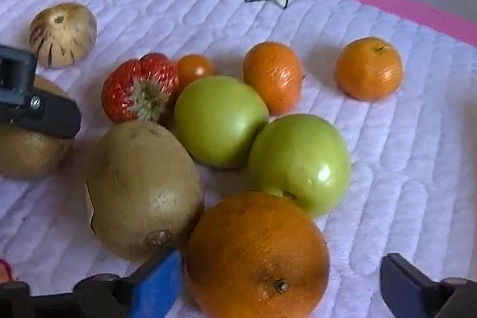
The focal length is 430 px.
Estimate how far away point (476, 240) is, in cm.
21.4
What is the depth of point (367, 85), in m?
0.249
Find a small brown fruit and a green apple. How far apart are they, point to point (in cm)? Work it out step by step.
Small brown fruit: at (64, 32), depth: about 23.1 cm
Green apple: at (299, 156), depth: about 18.9 cm
Gap in the image plane: about 16.0 cm
Depth gap = 23.1 - 18.9 = 4.2 cm
Distance = sqrt(gap in the image plane^2 + depth gap^2) = sqrt(16.0^2 + 4.2^2) = 16.5 cm
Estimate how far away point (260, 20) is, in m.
0.295
